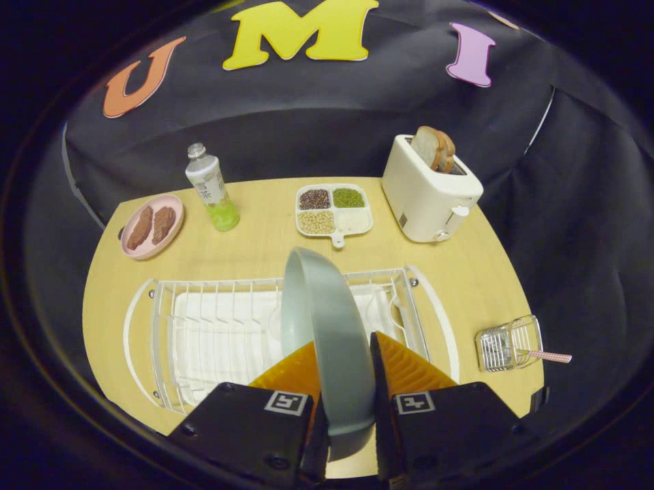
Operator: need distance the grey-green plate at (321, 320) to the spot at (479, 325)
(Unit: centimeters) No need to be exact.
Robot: ~37 cm
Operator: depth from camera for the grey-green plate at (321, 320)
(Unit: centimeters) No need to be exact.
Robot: ~10 cm
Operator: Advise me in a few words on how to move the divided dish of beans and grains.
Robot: Keep it level to avoid spilling.
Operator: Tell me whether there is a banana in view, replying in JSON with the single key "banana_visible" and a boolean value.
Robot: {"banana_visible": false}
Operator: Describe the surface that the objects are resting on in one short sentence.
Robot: The objects are on a light wood-coloured tabletop.
